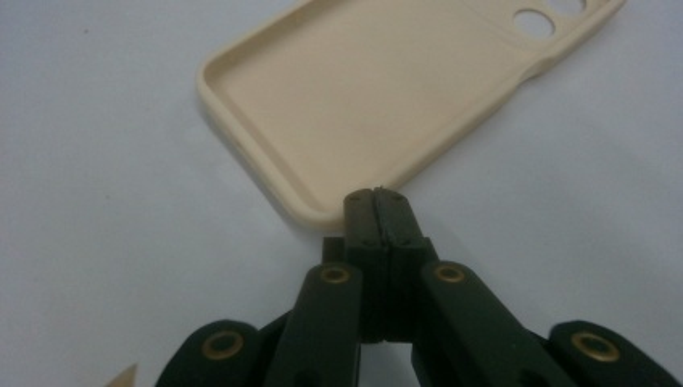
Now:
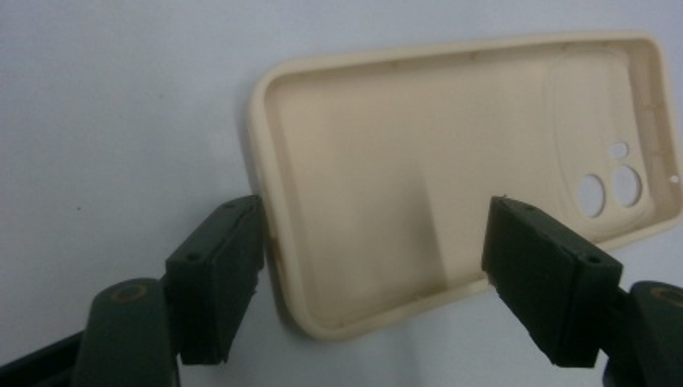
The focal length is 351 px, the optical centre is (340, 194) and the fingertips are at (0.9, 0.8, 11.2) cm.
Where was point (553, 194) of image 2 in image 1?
[492, 39]
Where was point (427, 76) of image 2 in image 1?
[332, 19]
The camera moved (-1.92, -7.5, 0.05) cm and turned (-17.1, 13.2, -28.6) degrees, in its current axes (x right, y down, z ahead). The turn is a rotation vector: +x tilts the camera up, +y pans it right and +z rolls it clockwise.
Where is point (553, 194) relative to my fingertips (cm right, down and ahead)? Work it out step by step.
Match in image 1: (492, 39)
Lens distortion: small
Without the rotation = (492, 39) rotated by (17.1, -13.2, 28.6) degrees = (504, 5)
Disparity in y = 5 - 194 = -189 px
Pixels from centre = 5 - 194 = -189 px
Depth = (focal length * move down - pixels from centre * move ahead) / disparity = (351 * (-7.5) - (-189) * 0.05) / (-189) = (-2632.5 - (-9.45)) / (-189) = -2623.05 / (-189) = 13.9 cm
Right of the camera = (x - centre x) * depth / focal length = (553 - 340) * 13.9 / 351 = 8.4 cm
Down from the camera = (y - centre y) * depth / focal length = (194 - 194) * 13.9 / 351 = 0.0 cm
Offset = (right, down, depth) - fingertips = (8.4, 0.0, 13.9) - (0.9, 0.8, 11.2) = (7.5, -0.8, 2.7) cm
Between the fingers? no
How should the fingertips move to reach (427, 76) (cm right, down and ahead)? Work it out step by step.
Match in image 1: (332, 19)
Lens distortion: small
Without the rotation = (332, 19) rotated by (17.1, -13.2, 28.6) degrees = (377, -135)
Disparity in y = -135 - 76 = -211 px
Pixels from centre = -135 - 194 = -329 px
Depth = (focal length * move down - pixels from centre * move ahead) / disparity = (351 * (-7.5) - (-329) * 0.05) / (-211) = (-2632.5 - (-16.45)) / (-211) = -2616.05 / (-211) = 12.4 cm
Right of the camera = (x - centre x) * depth / focal length = (427 - 340) * 12.4 / 351 = 3.1 cm
Down from the camera = (y - centre y) * depth / focal length = (76 - 194) * 12.4 / 351 = -4.2 cm
Offset = (right, down, depth) - fingertips = (3.1, -4.2, 12.4) - (0.9, 0.8, 11.2) = (2.2, -5.0, 1.2) cm
Between the fingers? no
